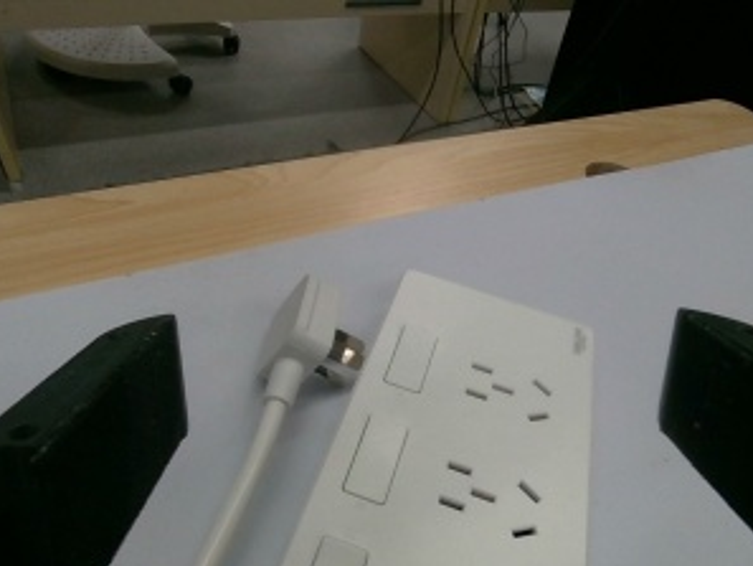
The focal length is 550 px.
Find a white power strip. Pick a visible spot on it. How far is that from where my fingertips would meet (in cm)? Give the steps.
Where the fingertips would meet: pixel (412, 341), depth ~ 11.4 cm
White power strip: pixel (442, 526), depth ~ 16.4 cm
Forward = object depth - fingertip depth = 16.4 - 11.4 = 5.0 cm
Right of the fingertips ~ 1.3 cm
Down from the fingertips ~ 5.9 cm
Distance = sqrt(forward**2 + right**2 + down**2) = sqrt(5.0**2 + 1.3**2 + 5.9**2) = 7.8 cm
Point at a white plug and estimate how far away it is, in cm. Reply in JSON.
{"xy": [308, 346], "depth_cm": 19.7}
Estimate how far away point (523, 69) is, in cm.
181.3
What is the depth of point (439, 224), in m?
0.307
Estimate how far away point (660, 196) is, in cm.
36.1
